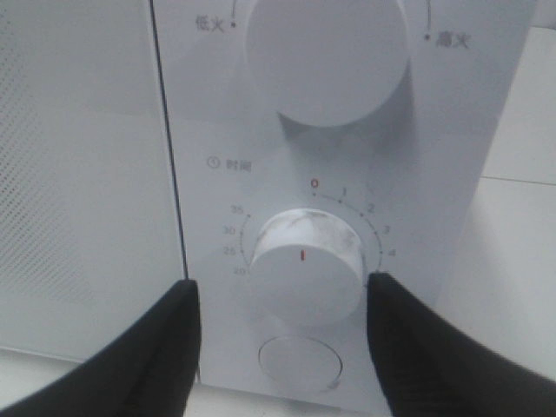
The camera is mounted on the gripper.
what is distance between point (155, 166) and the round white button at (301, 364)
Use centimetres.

10.3 cm.

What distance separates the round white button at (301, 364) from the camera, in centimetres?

18.2 cm.

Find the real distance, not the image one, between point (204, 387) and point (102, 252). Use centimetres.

10.0 cm.

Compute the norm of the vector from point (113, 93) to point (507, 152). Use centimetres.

44.1 cm.

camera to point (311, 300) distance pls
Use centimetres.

13.8 cm.

